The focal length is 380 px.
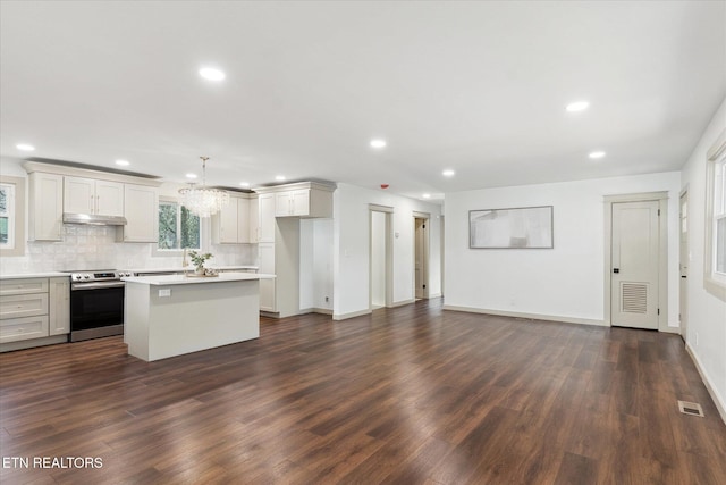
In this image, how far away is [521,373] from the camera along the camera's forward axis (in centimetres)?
387

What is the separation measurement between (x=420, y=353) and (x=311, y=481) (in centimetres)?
270

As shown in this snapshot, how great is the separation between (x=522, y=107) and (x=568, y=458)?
2581 mm

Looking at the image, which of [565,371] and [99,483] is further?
[565,371]

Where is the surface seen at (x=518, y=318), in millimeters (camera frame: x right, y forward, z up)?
(2811, 6820, -1370)

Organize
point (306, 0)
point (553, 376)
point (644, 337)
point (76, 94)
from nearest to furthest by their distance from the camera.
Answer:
point (306, 0) < point (76, 94) < point (553, 376) < point (644, 337)

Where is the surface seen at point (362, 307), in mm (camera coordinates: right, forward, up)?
(-11, 7266, -1242)

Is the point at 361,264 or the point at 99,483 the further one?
the point at 361,264

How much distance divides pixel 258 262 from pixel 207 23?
5864mm

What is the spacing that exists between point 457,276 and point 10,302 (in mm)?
6965

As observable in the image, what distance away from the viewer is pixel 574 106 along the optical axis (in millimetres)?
3117

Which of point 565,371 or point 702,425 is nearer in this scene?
point 702,425

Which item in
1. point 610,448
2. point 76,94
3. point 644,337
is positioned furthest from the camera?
point 644,337

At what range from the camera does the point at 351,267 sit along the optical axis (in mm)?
6980

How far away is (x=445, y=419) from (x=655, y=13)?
9.07 feet

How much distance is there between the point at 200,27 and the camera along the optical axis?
2.04m

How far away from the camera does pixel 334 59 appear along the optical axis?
2395 millimetres

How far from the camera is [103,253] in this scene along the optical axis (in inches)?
233

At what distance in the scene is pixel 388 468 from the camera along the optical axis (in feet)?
7.17

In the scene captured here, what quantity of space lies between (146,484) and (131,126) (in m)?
3.16

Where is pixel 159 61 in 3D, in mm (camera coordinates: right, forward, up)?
(-1304, 2424, 1155)

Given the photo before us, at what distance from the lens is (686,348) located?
470 centimetres

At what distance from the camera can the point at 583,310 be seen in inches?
249
